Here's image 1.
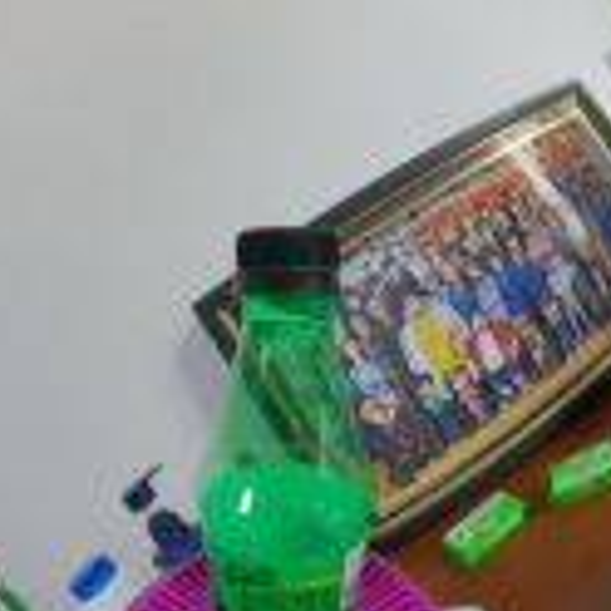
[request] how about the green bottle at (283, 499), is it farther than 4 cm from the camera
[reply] yes
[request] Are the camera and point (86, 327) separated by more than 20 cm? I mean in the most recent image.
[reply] yes
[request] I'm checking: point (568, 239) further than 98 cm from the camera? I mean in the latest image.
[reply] no
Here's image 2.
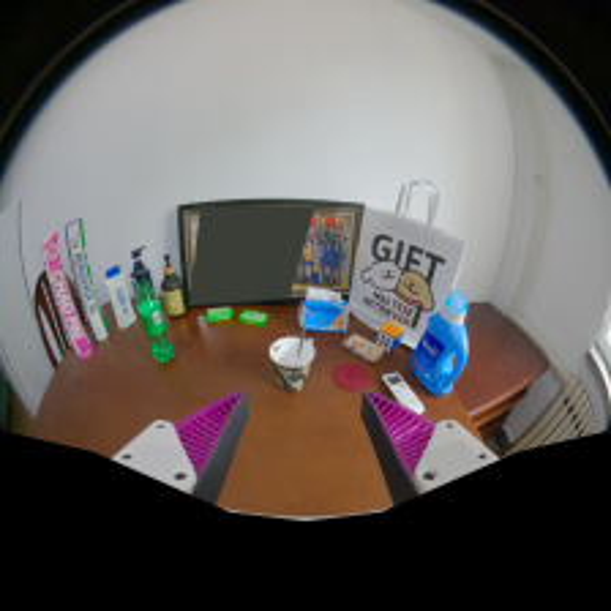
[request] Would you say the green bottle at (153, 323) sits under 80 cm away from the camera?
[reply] yes
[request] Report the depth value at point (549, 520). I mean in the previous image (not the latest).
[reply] 32.2 cm
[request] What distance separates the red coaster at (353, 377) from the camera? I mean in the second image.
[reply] 54.6 cm
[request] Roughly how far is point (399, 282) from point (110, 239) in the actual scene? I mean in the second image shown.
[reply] 103.7 cm
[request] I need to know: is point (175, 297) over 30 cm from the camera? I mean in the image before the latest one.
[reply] yes
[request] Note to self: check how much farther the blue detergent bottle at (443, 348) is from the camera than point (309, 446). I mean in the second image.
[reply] 7.1 cm
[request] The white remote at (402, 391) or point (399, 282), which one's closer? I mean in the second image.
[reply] the white remote at (402, 391)
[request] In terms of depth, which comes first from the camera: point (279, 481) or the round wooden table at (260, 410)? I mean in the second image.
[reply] point (279, 481)
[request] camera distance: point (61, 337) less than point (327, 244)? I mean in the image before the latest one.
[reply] no
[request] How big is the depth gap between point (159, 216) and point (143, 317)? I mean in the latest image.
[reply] 22.5 cm
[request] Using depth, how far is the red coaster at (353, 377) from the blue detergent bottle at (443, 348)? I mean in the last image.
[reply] 22.4 cm
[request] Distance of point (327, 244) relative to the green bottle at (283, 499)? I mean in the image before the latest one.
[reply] 5.7 cm
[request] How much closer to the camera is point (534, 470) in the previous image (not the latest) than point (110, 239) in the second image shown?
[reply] 25.6 cm
